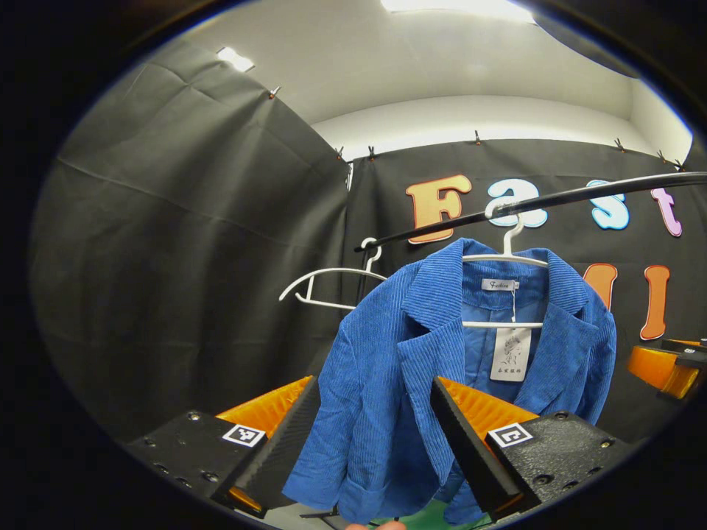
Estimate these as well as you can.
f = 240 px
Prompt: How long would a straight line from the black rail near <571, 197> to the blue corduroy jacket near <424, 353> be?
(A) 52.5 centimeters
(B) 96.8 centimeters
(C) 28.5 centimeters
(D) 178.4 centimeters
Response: C

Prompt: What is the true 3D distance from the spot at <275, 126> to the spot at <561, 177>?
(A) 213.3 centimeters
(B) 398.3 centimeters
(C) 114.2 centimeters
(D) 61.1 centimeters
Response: C

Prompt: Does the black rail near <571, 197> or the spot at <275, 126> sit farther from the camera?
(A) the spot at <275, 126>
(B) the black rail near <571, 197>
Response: A

